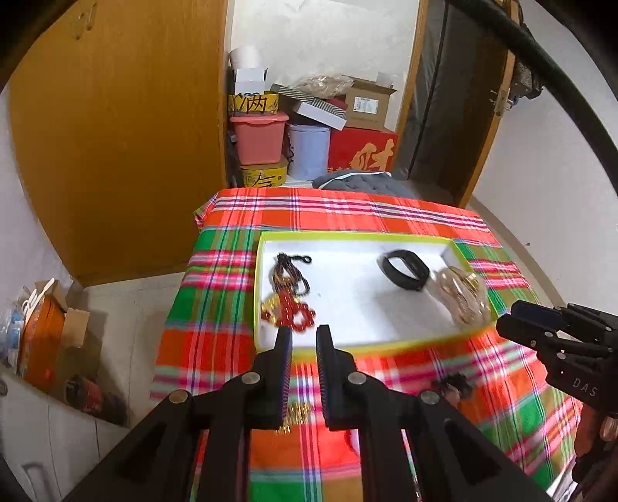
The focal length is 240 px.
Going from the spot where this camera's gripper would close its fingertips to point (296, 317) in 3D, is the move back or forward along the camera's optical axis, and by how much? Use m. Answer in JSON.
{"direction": "forward", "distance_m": 0.099}

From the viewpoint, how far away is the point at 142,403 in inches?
20.78

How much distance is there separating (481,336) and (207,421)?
312mm

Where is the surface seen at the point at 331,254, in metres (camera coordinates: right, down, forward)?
(0.033, -0.020, 0.304)

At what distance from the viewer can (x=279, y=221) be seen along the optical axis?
348mm

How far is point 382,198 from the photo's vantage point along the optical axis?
0.430 m

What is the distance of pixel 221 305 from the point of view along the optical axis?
23.8cm

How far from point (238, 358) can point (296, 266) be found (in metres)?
0.131

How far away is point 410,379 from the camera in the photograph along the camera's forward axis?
0.199 metres

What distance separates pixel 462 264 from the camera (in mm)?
290

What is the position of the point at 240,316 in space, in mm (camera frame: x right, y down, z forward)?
(-67, 47, 232)

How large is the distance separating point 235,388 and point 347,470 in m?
0.152

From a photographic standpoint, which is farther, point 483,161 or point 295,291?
point 483,161

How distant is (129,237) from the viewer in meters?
0.674

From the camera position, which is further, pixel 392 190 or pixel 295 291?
pixel 392 190

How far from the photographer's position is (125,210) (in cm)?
59.6

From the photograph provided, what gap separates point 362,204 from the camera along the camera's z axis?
1.325 ft

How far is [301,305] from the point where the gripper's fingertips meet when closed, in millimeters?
102

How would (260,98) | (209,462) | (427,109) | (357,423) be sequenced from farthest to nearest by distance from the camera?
1. (427,109)
2. (260,98)
3. (357,423)
4. (209,462)

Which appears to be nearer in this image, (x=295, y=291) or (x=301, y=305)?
(x=301, y=305)

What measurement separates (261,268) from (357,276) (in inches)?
4.50

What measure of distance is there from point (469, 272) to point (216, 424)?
1.110ft

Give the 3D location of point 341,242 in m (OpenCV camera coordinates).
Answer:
(0.045, -0.035, 0.300)

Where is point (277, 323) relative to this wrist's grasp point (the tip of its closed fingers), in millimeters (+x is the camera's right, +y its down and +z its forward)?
(-27, 16, 91)

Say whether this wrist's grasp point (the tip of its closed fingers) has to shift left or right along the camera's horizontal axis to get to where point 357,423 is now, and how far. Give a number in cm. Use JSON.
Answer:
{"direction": "right", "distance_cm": 1.7}

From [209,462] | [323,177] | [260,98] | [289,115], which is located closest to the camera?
[209,462]

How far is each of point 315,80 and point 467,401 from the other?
3.482 ft
